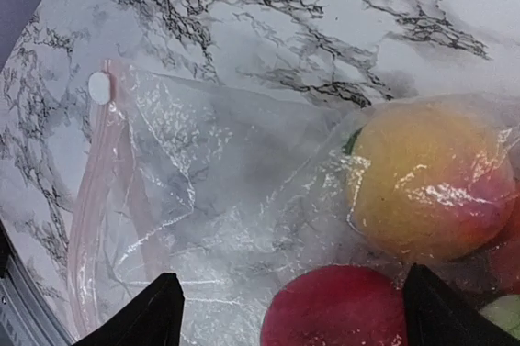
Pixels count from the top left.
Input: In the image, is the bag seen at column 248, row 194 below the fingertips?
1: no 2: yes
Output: 1
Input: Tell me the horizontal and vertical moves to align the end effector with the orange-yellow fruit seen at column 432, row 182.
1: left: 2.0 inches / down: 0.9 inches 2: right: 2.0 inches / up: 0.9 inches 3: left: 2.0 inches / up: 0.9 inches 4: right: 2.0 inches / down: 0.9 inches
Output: 2
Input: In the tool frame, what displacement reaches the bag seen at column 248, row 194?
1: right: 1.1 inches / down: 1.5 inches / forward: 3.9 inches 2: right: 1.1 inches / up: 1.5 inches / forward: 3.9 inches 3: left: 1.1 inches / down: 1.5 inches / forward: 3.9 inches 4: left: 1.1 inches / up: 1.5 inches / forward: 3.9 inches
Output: 3
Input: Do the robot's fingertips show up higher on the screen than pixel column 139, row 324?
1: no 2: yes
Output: 2
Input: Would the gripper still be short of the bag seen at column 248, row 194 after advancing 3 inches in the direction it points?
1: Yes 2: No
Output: 1
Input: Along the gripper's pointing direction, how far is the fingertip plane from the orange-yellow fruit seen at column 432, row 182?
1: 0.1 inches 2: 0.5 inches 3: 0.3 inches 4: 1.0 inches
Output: 4
